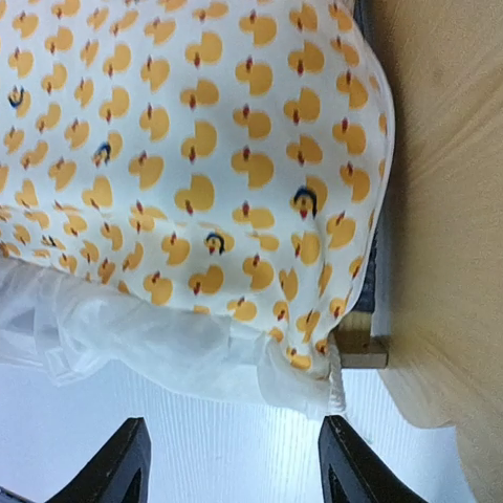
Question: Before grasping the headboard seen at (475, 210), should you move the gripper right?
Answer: Yes.

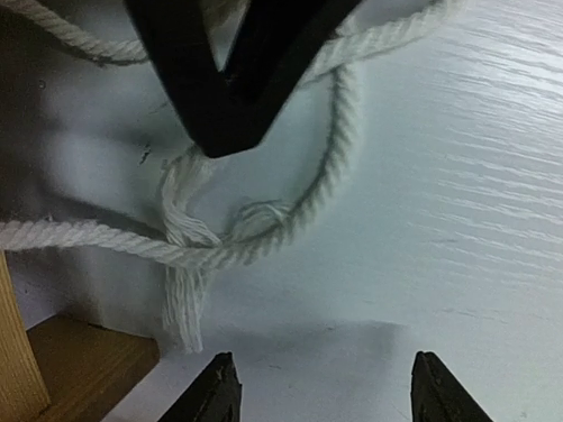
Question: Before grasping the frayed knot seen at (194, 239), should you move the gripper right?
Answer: No.

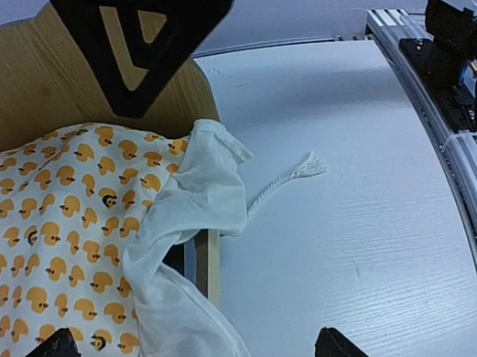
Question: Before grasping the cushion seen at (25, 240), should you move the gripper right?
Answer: No.

